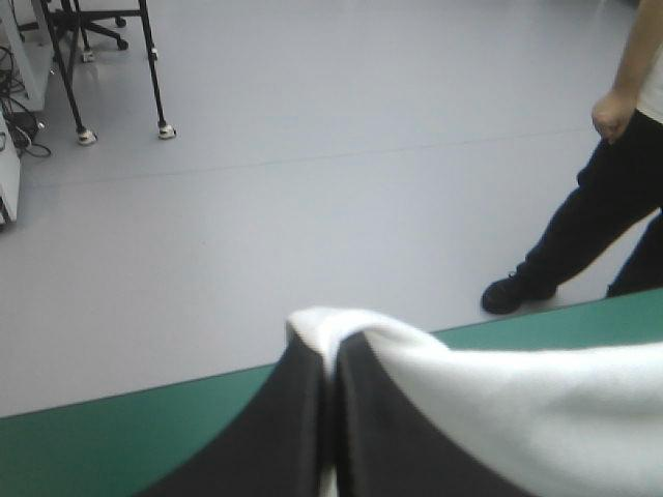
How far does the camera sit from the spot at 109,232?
181.5 centimeters
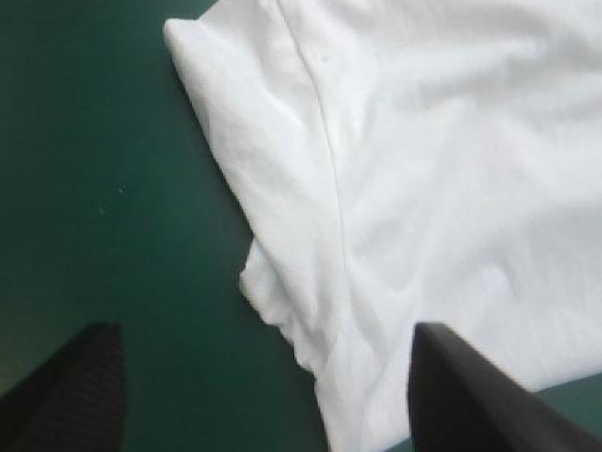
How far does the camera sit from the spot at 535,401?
9.2 centimeters
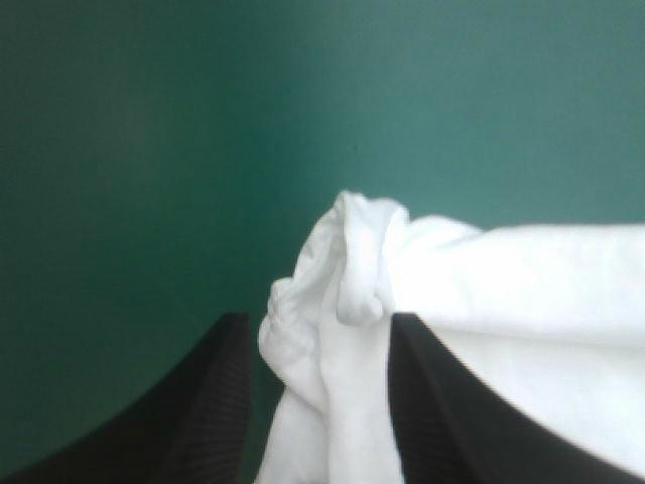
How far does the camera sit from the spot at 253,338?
22.2 centimeters
